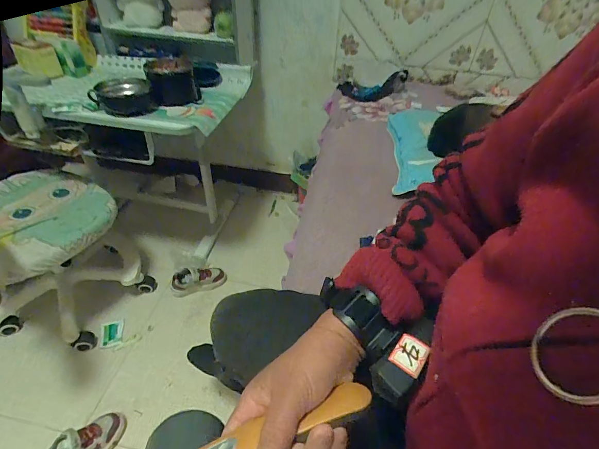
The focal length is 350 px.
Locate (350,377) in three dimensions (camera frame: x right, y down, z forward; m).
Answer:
(0.041, 0.122, 0.277)

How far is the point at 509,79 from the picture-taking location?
1.393m

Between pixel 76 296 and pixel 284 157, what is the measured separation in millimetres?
1064

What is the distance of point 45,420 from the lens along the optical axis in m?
0.993

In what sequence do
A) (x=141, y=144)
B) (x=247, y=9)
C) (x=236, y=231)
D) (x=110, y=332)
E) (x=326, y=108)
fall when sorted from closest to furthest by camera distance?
(x=141, y=144), (x=110, y=332), (x=247, y=9), (x=326, y=108), (x=236, y=231)

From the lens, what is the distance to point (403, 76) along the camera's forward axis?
127.8cm

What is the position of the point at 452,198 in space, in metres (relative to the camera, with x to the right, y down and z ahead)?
(0.130, -0.022, 0.294)

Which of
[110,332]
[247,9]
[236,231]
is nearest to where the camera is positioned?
[110,332]

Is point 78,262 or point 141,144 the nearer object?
point 141,144

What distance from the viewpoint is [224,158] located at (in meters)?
1.803

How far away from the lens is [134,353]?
1166mm

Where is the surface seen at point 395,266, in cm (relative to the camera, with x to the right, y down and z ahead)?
(8.0, 3.5, 29.0)

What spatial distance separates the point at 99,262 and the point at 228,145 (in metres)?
0.784

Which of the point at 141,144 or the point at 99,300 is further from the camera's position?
the point at 99,300

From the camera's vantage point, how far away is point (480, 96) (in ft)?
4.459

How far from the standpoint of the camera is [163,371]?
1141 mm

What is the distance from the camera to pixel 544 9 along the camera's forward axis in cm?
121.8

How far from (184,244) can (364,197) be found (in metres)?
0.928

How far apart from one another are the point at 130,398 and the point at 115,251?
60.9cm

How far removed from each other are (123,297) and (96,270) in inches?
5.62

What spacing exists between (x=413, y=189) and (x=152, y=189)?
5.256 feet

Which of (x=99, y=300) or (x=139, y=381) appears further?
(x=99, y=300)

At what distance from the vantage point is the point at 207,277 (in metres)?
1.389
